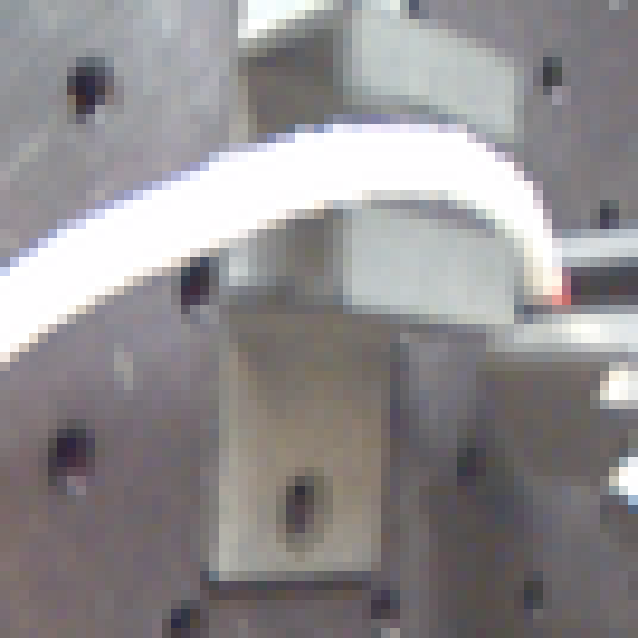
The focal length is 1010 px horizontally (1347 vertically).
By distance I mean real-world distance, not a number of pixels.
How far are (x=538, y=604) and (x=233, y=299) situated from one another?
78mm

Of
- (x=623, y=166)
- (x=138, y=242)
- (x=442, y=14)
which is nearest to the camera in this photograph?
(x=138, y=242)

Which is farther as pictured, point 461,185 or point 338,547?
point 338,547

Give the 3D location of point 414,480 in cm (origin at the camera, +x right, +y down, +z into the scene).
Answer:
(1.5, 1.9, 15.2)

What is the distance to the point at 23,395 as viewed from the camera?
0.12 metres

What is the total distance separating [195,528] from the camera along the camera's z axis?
0.13 metres

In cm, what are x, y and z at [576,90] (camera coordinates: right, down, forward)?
(4.7, -3.1, 17.7)

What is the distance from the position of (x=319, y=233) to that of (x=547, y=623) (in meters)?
0.08

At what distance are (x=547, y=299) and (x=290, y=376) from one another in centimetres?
3.5

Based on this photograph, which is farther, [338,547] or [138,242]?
[338,547]

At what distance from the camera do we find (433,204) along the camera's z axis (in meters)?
0.13

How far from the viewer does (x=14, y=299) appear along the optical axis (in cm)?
9.2

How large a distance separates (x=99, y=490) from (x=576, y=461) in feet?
0.20

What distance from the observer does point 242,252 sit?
12.8 centimetres

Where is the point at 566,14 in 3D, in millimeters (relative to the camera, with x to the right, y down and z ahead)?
(45, -42, 176)

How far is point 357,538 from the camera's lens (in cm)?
14.1

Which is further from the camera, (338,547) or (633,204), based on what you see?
(633,204)

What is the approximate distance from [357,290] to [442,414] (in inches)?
1.96

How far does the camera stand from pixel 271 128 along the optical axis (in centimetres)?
13.1

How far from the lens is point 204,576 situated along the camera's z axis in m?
0.13

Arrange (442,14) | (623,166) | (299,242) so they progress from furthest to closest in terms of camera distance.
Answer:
(623,166), (442,14), (299,242)

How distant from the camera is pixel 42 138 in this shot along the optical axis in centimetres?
11.6

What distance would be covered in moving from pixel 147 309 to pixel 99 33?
0.03 metres
